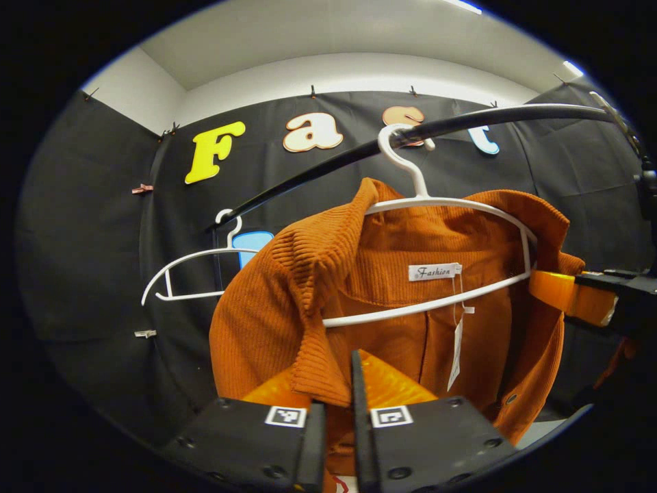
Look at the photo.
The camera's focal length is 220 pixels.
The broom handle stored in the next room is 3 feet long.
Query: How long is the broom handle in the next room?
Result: The broom handle is 3 feet long.
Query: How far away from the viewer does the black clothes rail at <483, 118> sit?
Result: Roughly 129 mm
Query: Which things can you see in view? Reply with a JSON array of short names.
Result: ["orange-brown corduroy garment", "white hangers", "black rail", "black curtain", "decorative letters", "clips", "gripper fingers"]
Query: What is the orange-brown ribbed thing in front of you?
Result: It is a corduroy garment, such as a jacket or shirt, on a white hanger.
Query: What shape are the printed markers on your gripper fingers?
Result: Roughly square
